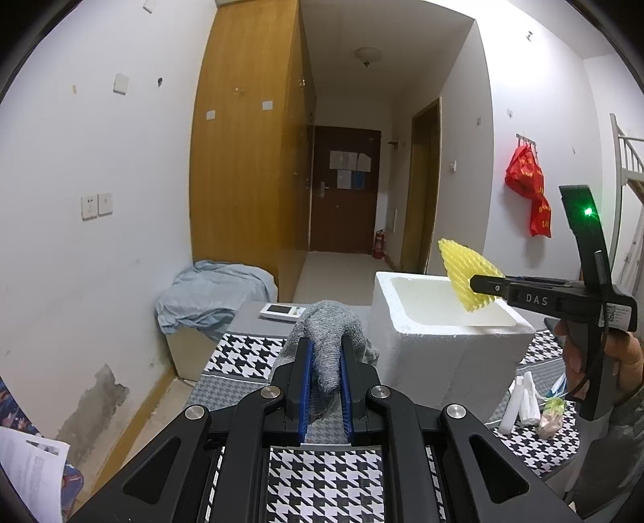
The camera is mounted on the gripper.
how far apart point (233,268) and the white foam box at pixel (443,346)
1379 mm.
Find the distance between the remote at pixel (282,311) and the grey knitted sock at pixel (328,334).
443 mm.
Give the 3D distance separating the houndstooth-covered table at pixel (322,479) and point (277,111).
1539 mm.
